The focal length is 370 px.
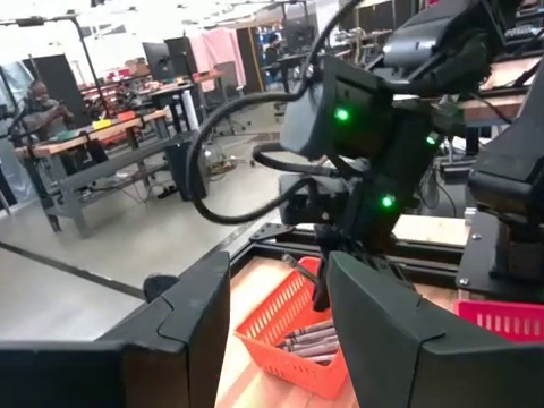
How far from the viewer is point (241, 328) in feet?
1.238

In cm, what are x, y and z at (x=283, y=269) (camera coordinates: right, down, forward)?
(1.7, 9.9, 55.9)

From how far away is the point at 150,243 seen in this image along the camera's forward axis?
9.354 feet

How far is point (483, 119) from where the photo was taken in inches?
50.43

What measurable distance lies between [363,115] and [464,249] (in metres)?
0.301

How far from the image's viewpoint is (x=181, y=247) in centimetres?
267.9

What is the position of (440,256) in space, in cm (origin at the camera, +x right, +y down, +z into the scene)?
(22.1, 7.0, 49.5)

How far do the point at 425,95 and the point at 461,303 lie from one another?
0.195 m

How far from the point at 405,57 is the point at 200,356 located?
11.71 inches

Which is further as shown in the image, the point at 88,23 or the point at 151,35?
the point at 151,35

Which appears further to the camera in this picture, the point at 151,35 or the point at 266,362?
the point at 151,35

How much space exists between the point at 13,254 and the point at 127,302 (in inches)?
70.64

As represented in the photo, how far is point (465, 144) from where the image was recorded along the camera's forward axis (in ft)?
7.984

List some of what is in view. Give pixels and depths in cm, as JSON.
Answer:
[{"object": "orange basket", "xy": [294, 341], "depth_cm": 40.7}]

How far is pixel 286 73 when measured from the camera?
18.526 ft

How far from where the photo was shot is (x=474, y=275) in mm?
428

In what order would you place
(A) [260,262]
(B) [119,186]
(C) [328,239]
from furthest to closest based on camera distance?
(B) [119,186], (A) [260,262], (C) [328,239]

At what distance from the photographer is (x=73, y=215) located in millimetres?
3259
